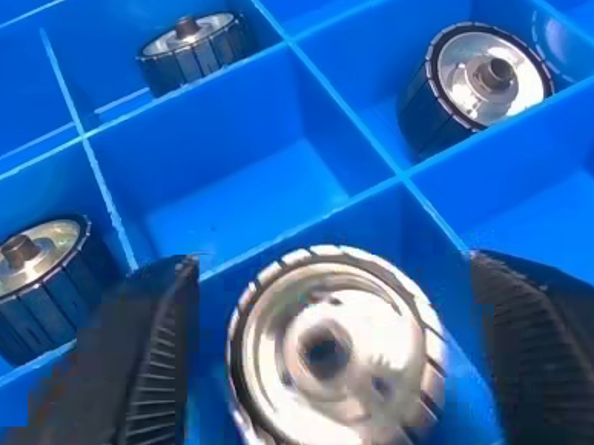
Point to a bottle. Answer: No bottle visible.
